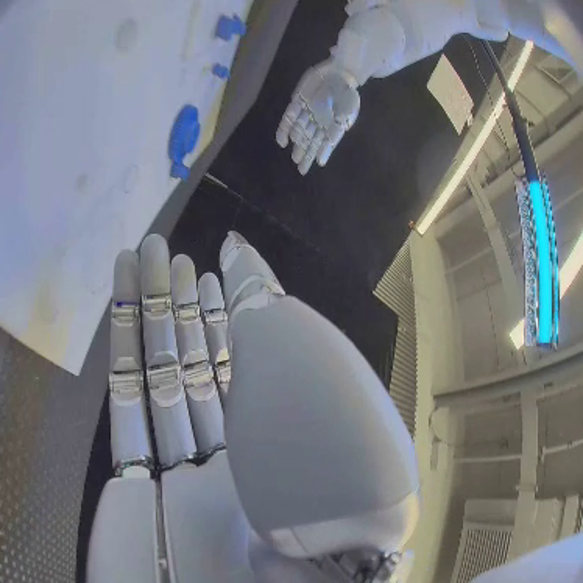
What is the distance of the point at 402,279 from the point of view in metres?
1.905

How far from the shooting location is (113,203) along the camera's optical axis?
0.455 ft

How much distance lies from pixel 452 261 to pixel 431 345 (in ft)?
4.819

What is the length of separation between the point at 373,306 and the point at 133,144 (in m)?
1.534

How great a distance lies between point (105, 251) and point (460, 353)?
10.896 feet

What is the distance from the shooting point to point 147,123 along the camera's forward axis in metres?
0.141

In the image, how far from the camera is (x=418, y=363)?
170.8cm

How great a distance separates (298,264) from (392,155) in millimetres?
687

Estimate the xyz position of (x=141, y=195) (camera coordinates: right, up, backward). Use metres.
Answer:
(-0.160, 0.088, -0.186)

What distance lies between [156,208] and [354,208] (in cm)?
107.5

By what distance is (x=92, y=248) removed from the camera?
13.0 cm

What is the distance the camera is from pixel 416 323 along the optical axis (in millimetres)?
1855

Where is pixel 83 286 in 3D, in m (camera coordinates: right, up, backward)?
(-0.181, 0.010, -0.129)

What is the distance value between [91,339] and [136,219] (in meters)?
0.119

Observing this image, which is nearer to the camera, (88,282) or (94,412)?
(88,282)

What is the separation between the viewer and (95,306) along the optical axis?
0.158m

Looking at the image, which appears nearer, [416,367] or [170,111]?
[170,111]

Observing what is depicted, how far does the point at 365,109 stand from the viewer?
2.751 feet

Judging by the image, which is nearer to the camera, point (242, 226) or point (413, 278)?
point (242, 226)

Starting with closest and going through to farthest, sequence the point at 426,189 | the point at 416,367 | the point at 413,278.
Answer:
the point at 426,189 → the point at 416,367 → the point at 413,278

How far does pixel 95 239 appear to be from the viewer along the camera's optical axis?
0.130 meters

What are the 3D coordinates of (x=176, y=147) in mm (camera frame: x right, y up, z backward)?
(-123, 132, -196)

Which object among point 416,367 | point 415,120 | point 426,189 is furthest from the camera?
point 416,367
